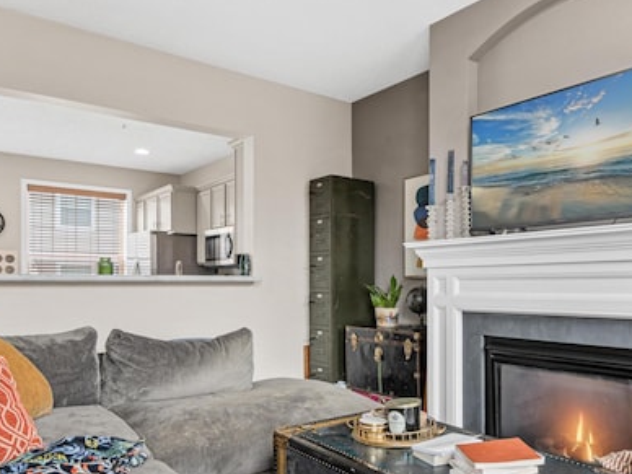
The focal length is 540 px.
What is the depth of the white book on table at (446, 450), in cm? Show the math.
Opposite edges: (416, 458), (479, 437)
True size ≈ 20.3 cm
Size in the image = √((479 - 416)² + (458 - 437)²) = 66 px
Distance = focal length · true size / size in the image = 540 · 20.3 / 66 = 166.1 cm
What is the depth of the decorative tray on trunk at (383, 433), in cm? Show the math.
Opposite edges: (347, 422), (445, 431)
True size ≈ 33.0 cm
Size in the image = √((445 - 347)² + (431 - 422)²) = 98 px
Distance = focal length · true size / size in the image = 540 · 33.0 / 98 = 181.8 cm
